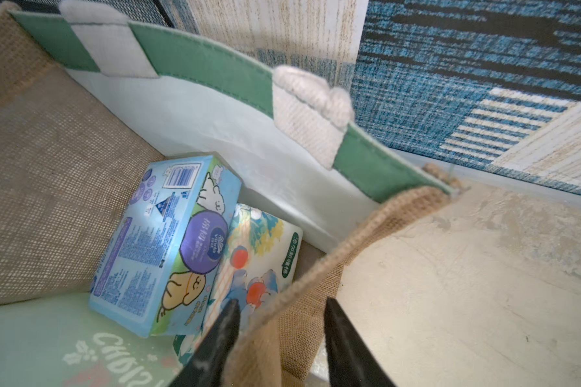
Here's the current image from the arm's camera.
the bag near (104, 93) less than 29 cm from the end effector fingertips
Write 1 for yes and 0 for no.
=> 1
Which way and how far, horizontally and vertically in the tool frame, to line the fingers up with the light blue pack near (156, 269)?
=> It's 10.3 cm left and 4.6 cm down.
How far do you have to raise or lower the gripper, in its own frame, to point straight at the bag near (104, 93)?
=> The gripper should go 7.5 cm up.
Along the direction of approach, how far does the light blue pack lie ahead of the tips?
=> Approx. 6.9 cm.
